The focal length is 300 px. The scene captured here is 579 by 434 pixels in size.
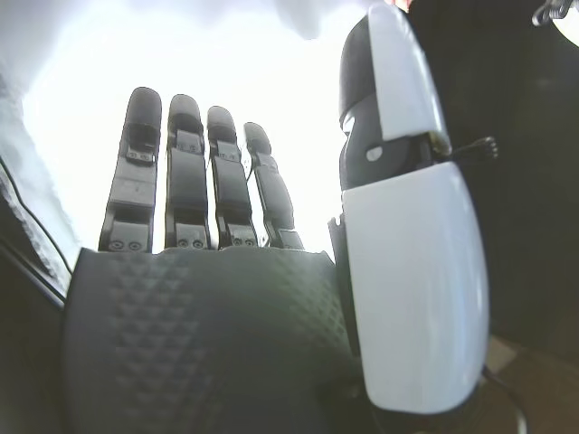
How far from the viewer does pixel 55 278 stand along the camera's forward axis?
1.560 feet
